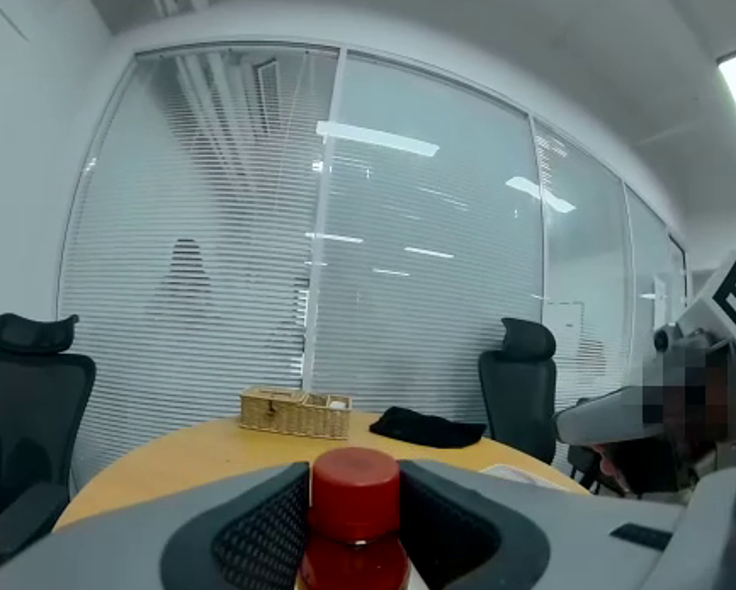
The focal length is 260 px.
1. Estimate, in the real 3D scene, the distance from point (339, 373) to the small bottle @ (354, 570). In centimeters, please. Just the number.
83.6
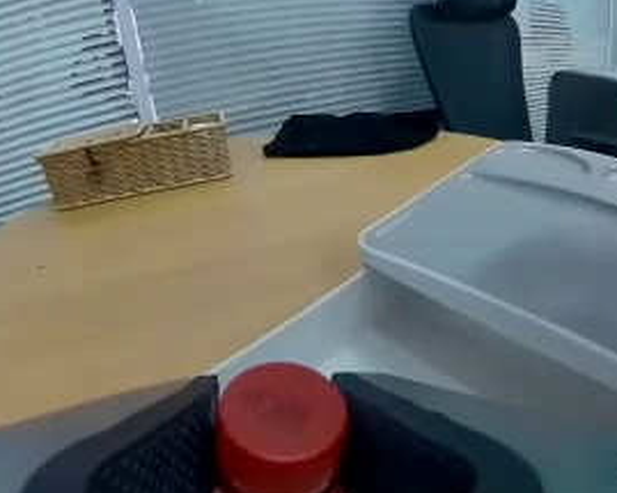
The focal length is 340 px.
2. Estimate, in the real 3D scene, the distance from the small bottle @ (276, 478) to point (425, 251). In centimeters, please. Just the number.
15.3
